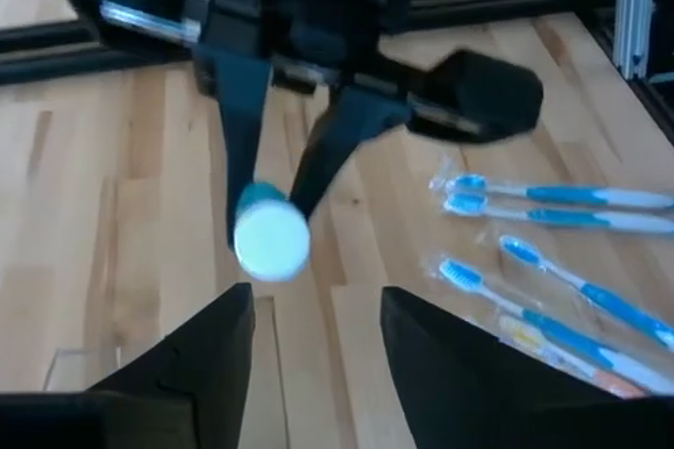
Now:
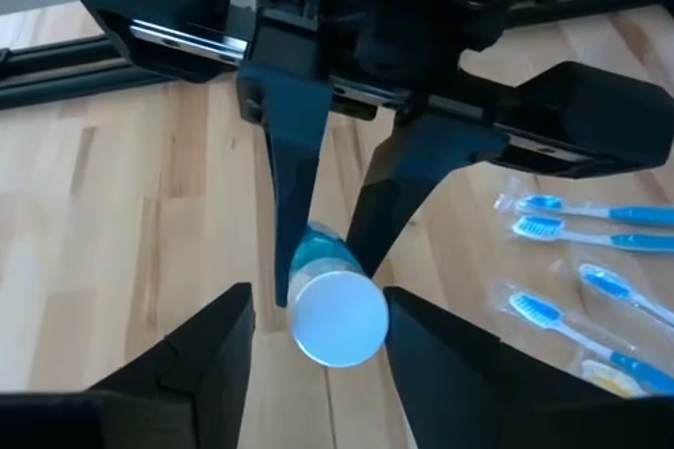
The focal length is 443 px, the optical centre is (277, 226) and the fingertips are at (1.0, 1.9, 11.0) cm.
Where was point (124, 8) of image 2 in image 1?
out of view
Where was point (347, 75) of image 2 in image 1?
[285, 55]
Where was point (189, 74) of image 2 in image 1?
[150, 54]
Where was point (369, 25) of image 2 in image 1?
[302, 12]
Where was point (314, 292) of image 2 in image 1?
[253, 223]
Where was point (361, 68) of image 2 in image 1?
[296, 49]
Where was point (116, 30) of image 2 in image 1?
[87, 13]
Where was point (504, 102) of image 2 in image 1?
[415, 82]
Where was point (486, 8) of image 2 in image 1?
[394, 0]
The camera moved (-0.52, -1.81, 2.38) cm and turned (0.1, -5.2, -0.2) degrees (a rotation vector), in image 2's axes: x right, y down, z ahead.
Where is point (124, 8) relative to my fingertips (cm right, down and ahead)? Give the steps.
Same point in image 1: out of view, so can't triangulate
Depth by eye: about 12.7 cm
Right of the camera = (x - centre x) * depth / focal length = (124 - 277) * 12.7 / 443 = -4.4 cm
Down from the camera = (y - centre y) * depth / focal length = (8 - 226) * 12.7 / 443 = -6.2 cm
From the fingertips = (right, down, depth) - fingertips = (-4.4, -6.2, 12.7) - (1.0, 1.9, 11.0) = (-5.4, -8.1, 1.7) cm
Between the fingers? no
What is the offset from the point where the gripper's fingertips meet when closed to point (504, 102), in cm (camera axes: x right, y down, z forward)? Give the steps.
Same point in image 1: (415, 82)
Lens distortion: small
With the camera's turn undone = (415, 82) rotated by (-0.1, 5.2, 0.2) degrees = (461, 79)
Parallax in x = 461 - 504 = -43 px
Pixels from centre = 461 - 277 = 184 px
Depth = (focal length * move right - pixels from centre * move ahead) / parallax = (443 * (-0.52) - 184 * 2.38) / (-43) = (-230.36 - 437.92) / (-43) = -668.28 / (-43) = 15.5 cm
Right of the camera = (x - centre x) * depth / focal length = (504 - 277) * 15.5 / 443 = 7.9 cm
Down from the camera = (y - centre y) * depth / focal length = (102 - 226) * 15.5 / 443 = -4.3 cm
From the fingertips = (right, down, depth) - fingertips = (7.9, -4.3, 15.5) - (1.0, 1.9, 11.0) = (6.9, -6.2, 4.5) cm
Between the fingers? no
